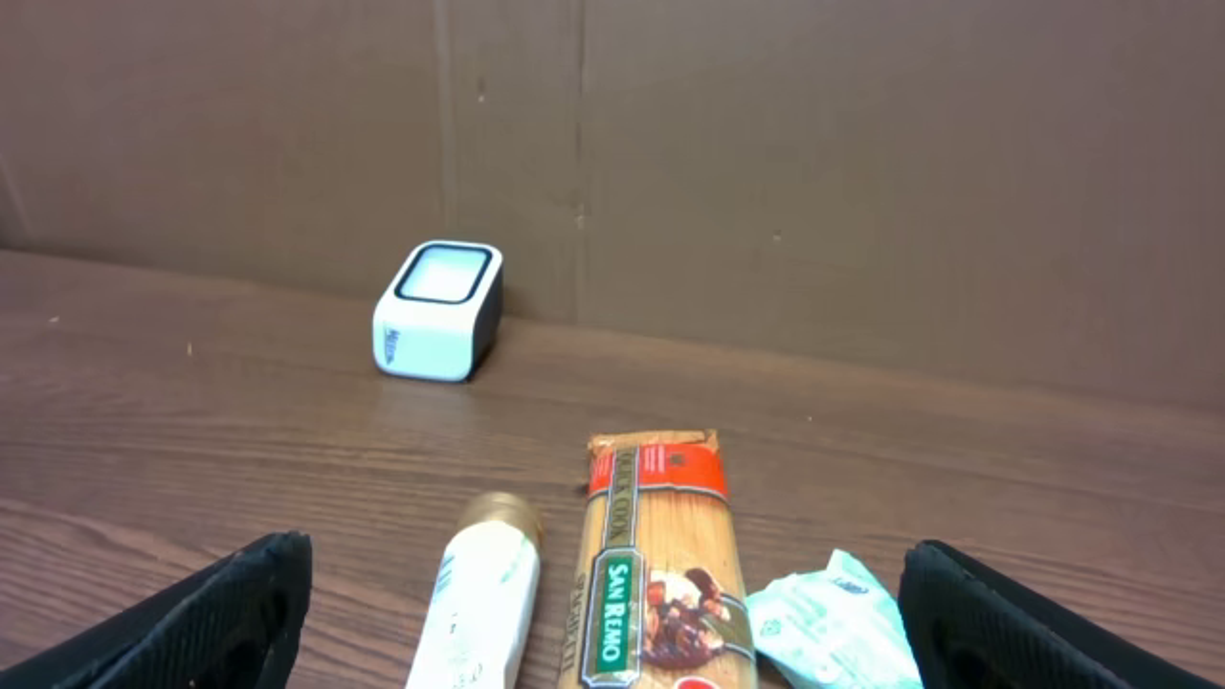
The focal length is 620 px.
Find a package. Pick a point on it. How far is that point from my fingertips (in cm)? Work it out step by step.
Where the fingertips would meet: at (605, 569), depth ≈ 9.5 cm
Package: at (657, 621), depth ≈ 26.5 cm
Forward = object depth − fingertip depth = 26.5 − 9.5 = 17.0 cm
Right of the fingertips ≈ 2.2 cm
Down from the fingertips ≈ 8.5 cm
Straight-line distance = √(forward² + right² + down²) = √(17.0² + 2.2² + 8.5²) = 19.1 cm
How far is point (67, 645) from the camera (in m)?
0.06
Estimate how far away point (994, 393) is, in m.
0.56
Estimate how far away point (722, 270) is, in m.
0.61
